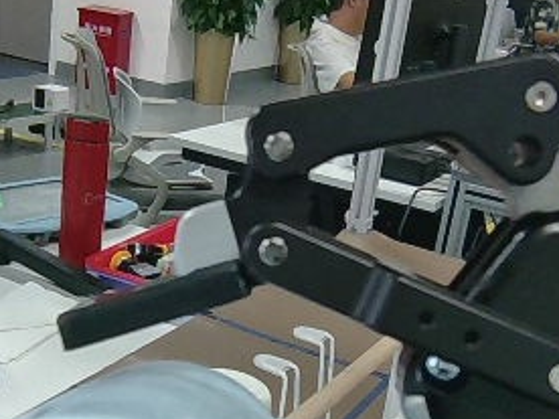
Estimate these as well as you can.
Straight-line distance, point (531, 365) to point (1, 189)? I need it in mm.
1505 millimeters

Along the viewing direction, how far away is point (231, 237)? I need it in mm.
183 millimeters

Which has more distance from the camera: point (343, 339) or point (531, 365)?
point (343, 339)

Depth-wise, how much farther is point (1, 189) than point (416, 349)? I need it in mm.
1409 millimeters

